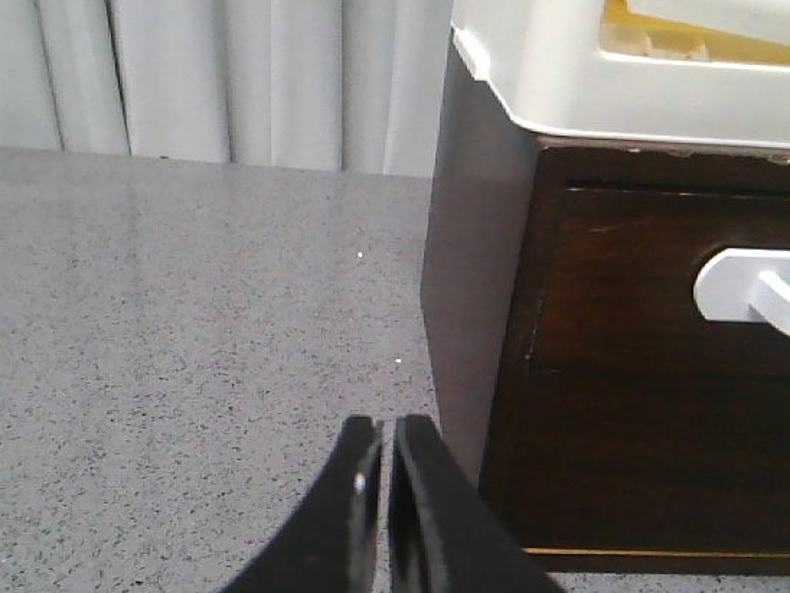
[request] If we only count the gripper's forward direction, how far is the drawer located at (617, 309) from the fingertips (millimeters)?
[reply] 150 millimeters.
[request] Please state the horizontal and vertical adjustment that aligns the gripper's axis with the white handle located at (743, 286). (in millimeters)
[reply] Right: 132 millimeters; down: 28 millimeters.
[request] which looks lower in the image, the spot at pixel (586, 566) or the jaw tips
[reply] The spot at pixel (586, 566).
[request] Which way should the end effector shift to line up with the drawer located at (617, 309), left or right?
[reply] Right.
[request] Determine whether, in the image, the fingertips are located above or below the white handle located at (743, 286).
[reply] Below.
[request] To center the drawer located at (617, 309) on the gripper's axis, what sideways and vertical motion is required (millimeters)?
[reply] Right: 89 millimeters; down: 39 millimeters.
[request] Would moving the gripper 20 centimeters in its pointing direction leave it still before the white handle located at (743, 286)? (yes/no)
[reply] No.
